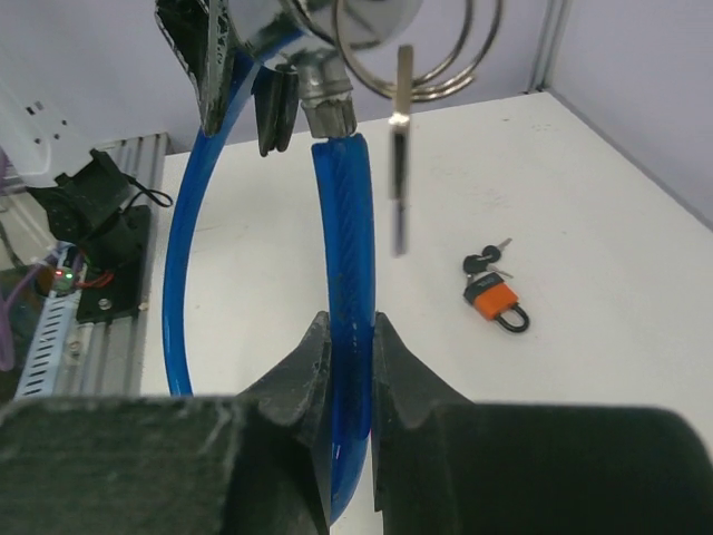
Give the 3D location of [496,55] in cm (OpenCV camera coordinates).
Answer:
(26.1, -40.6, 81.2)

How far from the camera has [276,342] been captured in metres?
0.47

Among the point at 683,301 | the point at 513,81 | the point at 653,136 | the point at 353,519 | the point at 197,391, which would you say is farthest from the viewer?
the point at 513,81

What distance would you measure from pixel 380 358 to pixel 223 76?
0.09 metres

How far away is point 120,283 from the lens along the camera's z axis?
1.727 feet

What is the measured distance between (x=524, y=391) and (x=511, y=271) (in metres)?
0.16

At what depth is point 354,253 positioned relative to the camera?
10.7 centimetres

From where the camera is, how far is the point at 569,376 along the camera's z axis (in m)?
0.42

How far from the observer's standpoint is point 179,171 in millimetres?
691

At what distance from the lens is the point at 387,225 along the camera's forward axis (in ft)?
1.90

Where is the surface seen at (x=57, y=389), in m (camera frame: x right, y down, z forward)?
(-0.311, 0.123, 0.443)

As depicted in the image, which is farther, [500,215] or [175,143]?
[175,143]

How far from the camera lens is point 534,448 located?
0.106 ft

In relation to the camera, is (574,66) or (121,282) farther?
(574,66)

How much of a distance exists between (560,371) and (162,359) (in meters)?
0.41

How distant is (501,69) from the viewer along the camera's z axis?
0.84 meters

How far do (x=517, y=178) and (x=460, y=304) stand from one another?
10.08 inches

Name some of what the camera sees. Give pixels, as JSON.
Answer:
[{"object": "dangling key", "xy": [399, 156]}]
